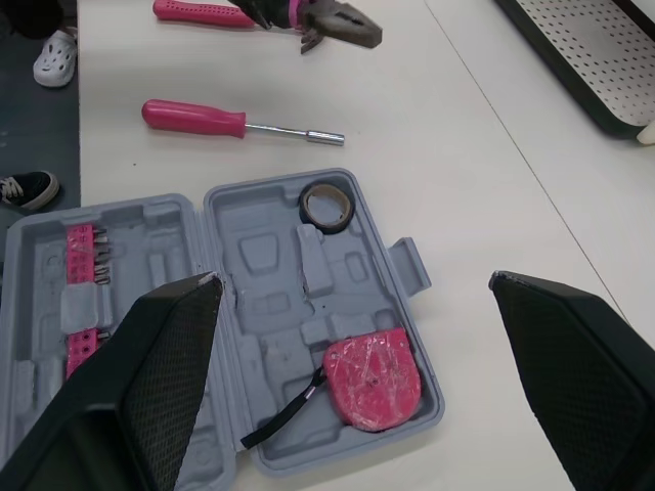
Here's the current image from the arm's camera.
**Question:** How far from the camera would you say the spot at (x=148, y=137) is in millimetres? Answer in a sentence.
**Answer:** The camera sees the spot at (x=148, y=137) at a depth of 332 mm.

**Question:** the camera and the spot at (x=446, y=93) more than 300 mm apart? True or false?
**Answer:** True

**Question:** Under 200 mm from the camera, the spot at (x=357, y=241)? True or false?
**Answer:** False

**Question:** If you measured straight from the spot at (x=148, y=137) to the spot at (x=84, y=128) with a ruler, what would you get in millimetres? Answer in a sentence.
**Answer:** A straight line from the spot at (x=148, y=137) to the spot at (x=84, y=128) would be 54 mm long.

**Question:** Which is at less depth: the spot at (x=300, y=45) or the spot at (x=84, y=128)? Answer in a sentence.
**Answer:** Between the spot at (x=300, y=45) and the spot at (x=84, y=128), the lens is nearest to the spot at (x=84, y=128).

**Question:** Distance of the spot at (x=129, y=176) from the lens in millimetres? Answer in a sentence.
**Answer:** Seen from the camera, the spot at (x=129, y=176) lies at a depth of 311 mm.

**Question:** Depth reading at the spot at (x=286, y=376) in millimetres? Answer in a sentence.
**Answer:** Along the camera's viewing axis, the spot at (x=286, y=376) is 246 mm out.

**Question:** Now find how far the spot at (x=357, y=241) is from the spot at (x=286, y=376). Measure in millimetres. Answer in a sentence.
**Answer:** Between the spot at (x=286, y=376) and the spot at (x=357, y=241), the distance is 109 mm.

